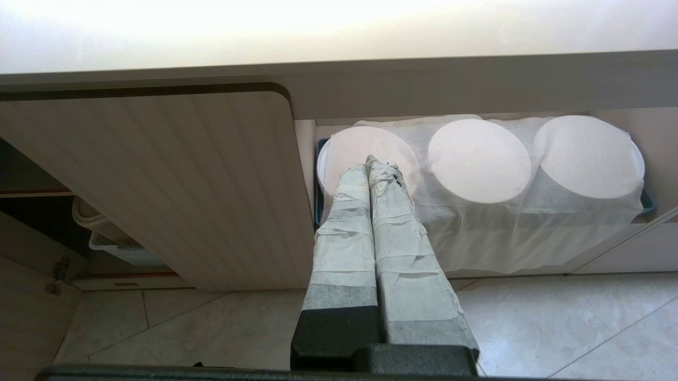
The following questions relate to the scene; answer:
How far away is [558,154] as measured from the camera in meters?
0.820

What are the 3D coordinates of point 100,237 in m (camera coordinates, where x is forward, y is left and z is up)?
(0.959, 0.687, -0.129)

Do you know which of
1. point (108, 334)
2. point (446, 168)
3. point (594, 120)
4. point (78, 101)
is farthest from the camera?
point (108, 334)

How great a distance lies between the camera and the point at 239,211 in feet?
2.183

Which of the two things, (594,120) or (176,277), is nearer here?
(594,120)

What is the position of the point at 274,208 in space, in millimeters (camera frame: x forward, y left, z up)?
(662, 129, -32)

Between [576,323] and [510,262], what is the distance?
388 millimetres

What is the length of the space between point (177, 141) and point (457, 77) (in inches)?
15.22

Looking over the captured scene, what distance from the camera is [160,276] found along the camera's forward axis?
3.525 ft

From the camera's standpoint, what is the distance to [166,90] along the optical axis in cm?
40.8

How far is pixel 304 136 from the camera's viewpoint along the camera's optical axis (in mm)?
604

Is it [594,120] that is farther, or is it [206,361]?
[206,361]

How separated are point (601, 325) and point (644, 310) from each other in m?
0.171

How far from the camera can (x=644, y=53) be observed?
37.6cm

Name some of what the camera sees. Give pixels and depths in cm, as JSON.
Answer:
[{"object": "cloth-draped stacks", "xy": [479, 159], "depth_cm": 81.6}]

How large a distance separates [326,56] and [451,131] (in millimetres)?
571

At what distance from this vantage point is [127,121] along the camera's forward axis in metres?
0.441

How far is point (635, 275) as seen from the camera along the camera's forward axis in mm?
1153
